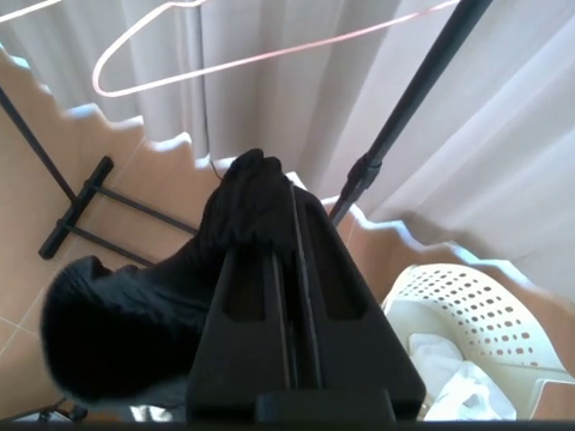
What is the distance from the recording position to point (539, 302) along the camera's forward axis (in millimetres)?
1365

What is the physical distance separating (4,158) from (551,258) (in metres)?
1.788

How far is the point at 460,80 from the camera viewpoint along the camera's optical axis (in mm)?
796

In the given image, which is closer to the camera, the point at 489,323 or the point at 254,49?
the point at 254,49

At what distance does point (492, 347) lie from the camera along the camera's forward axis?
43.44 inches

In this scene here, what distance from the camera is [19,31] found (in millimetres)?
1118

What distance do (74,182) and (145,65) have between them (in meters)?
0.516

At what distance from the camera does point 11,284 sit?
43.82 inches

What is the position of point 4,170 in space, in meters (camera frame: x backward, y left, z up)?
(-1.254, 0.984, 0.157)

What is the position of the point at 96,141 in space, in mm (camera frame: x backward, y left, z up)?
(-1352, 696, 269)

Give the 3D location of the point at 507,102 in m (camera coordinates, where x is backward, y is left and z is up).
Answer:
(-0.798, -0.426, 0.221)

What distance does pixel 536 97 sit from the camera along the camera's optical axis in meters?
0.781

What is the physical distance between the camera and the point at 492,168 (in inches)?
38.03

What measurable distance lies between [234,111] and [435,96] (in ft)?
1.768

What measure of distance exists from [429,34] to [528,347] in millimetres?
786

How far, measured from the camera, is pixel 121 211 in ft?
4.148

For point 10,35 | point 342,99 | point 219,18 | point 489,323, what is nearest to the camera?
point 219,18

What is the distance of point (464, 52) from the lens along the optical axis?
749mm

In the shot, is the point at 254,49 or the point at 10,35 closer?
the point at 254,49

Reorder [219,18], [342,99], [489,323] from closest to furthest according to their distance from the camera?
[219,18], [342,99], [489,323]

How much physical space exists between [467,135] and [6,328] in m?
1.335

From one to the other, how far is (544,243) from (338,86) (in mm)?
738

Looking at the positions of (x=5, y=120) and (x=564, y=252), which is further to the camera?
(x=5, y=120)
